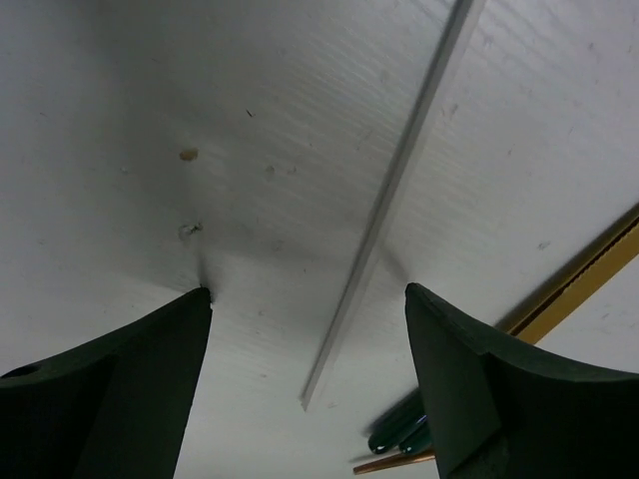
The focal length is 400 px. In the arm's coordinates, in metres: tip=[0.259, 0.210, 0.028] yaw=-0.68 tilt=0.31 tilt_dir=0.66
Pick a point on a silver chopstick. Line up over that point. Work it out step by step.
Silver chopstick: pixel (389, 200)
Where the gripper would land: (307, 286)
Offset right in the picture ~ 0.028 m
Offset up in the picture ~ 0.037 m
Picture right, in the arm's axes = (cos(yaw), sin(yaw)) = (cos(-0.68), sin(-0.68)) = (0.778, -0.629)
Picture up, in the arm's axes = (-sin(yaw), cos(yaw)) = (0.629, 0.778)
Move = offset right * picture right + offset up * picture up = 0.028 * (0.778, -0.629) + 0.037 * (0.629, 0.778) = (0.045, 0.011) m
Target = tip + move = (0.259, 0.210) + (0.045, 0.011) = (0.304, 0.221) m
Distance to move = sqrt(0.045**2 + 0.011**2) = 0.046 m
Lined up to begin with (within 0.02 m)? 0.046 >= 0.02, so no
